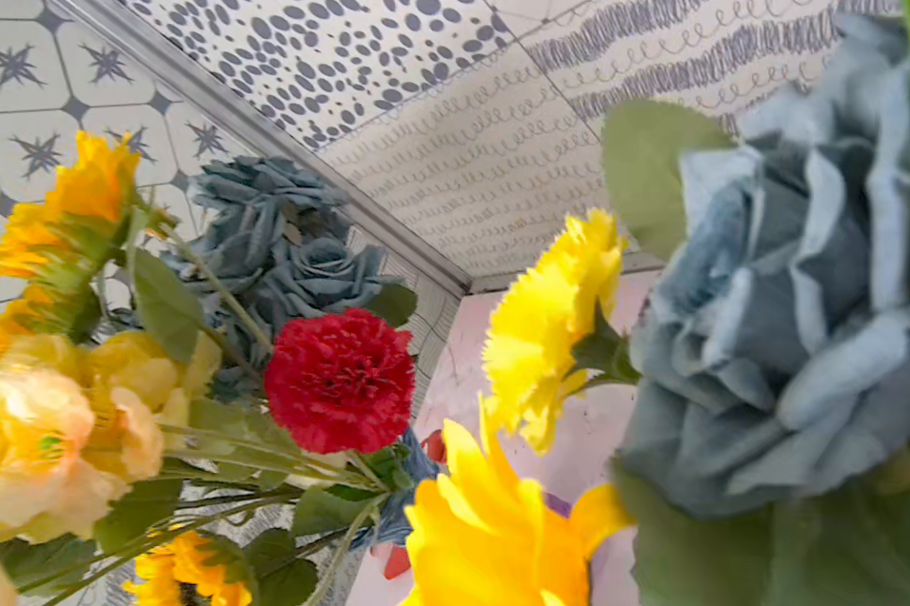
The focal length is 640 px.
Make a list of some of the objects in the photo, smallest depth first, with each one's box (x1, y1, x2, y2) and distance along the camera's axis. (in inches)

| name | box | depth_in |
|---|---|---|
| yellow poppy flower | [484, 211, 623, 454] | 7.3 |
| yellow poppy flower | [85, 332, 223, 449] | 11.8 |
| red carnation | [264, 308, 415, 454] | 11.9 |
| blue rose | [248, 236, 384, 334] | 15.8 |
| blue rose | [353, 428, 442, 548] | 17.5 |

